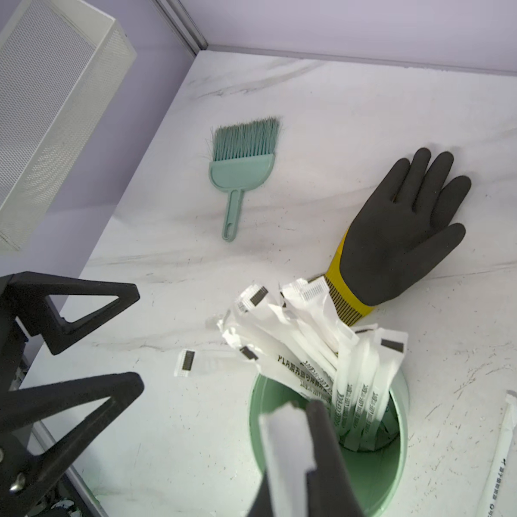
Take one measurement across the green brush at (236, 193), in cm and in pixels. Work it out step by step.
Physical size ≈ 18.9 cm
Opposite edges: (229, 241), (247, 123)
Apparent size = √((247 - 229)² + (241 - 123)²) = 119 px
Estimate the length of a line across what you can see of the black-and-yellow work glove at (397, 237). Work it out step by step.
Physical size ≈ 10.7 cm
Opposite edges: (364, 204), (430, 270)
Apparent size = √((430 - 364)² + (270 - 204)²) = 93 px
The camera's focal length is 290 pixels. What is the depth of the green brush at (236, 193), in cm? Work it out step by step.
Distance from the camera = focal length · physical size / apparent size = 290 · 18.9 / 119 = 46.1 cm
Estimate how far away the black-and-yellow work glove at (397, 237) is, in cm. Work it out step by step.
Distance from the camera = focal length · physical size / apparent size = 290 · 10.7 / 93 = 33.4 cm
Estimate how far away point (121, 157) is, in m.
0.564
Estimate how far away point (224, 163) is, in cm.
47.9
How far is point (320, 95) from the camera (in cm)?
45.9
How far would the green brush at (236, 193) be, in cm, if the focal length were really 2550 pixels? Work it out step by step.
Distance from the camera = focal length · physical size / apparent size = 2550 · 18.9 / 119 = 405.0 cm
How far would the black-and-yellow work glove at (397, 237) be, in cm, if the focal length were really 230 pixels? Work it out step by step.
Distance from the camera = focal length · physical size / apparent size = 230 · 10.7 / 93 = 26.5 cm
